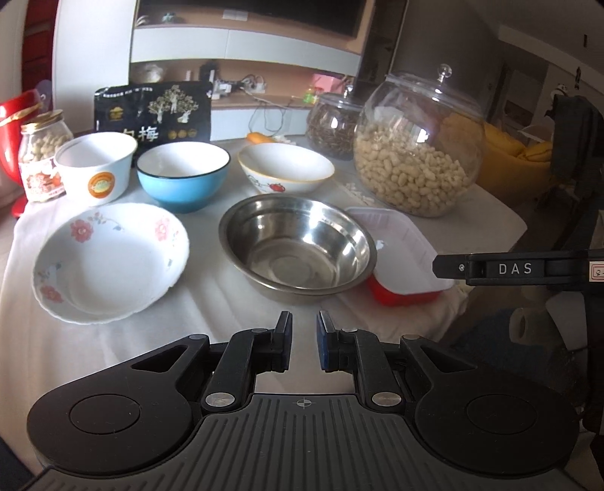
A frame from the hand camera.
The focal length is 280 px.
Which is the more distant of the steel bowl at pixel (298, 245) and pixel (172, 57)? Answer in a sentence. Pixel (172, 57) is the more distant one.
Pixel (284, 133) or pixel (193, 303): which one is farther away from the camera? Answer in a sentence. My answer is pixel (284, 133).
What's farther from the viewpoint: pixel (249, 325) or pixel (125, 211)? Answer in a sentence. I'd go with pixel (125, 211).
